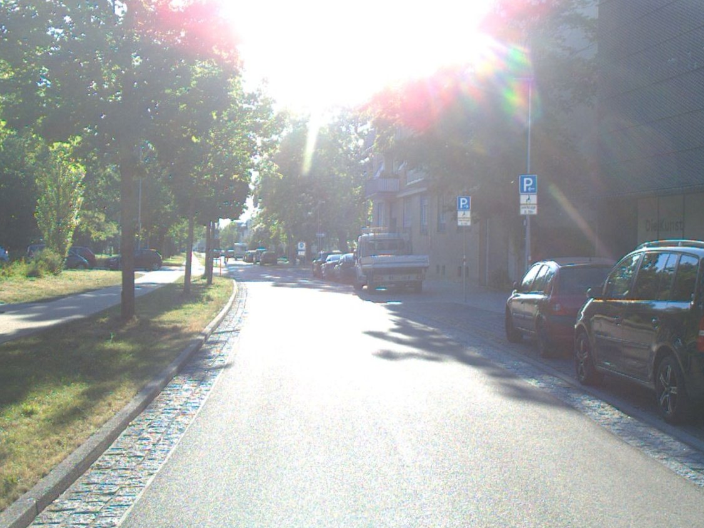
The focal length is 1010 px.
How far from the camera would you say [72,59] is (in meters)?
15.8

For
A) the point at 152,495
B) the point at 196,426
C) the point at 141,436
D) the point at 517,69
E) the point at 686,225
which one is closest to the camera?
the point at 152,495

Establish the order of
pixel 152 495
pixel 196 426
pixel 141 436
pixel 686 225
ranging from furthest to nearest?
1. pixel 686 225
2. pixel 196 426
3. pixel 141 436
4. pixel 152 495

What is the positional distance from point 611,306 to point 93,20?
9.48 metres

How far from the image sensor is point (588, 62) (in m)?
41.1

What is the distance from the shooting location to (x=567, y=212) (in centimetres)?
4402

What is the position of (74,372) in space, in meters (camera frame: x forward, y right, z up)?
(12.99, -3.57, -1.33)

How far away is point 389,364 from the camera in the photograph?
14.4 m

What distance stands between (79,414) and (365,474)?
361 cm

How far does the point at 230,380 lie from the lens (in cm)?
1288

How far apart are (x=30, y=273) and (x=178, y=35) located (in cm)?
2176

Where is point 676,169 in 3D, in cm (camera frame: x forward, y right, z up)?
(3054, 976, 273)

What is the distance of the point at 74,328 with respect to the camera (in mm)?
19668

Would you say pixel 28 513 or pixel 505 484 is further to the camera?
pixel 505 484

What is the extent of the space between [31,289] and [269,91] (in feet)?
31.0

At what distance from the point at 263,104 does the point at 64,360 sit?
48.1 ft

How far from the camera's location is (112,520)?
263 inches

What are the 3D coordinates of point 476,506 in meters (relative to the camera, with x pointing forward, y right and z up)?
(6.87, 0.84, -1.56)

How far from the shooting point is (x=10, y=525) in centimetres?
617

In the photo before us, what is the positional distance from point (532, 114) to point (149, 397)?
2662 centimetres

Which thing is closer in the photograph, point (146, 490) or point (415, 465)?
point (146, 490)

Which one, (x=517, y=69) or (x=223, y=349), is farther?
(x=517, y=69)

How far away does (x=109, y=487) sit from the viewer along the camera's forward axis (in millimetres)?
7552
